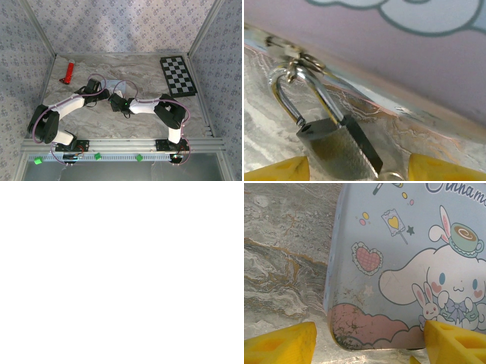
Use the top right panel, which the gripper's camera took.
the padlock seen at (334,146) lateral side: left
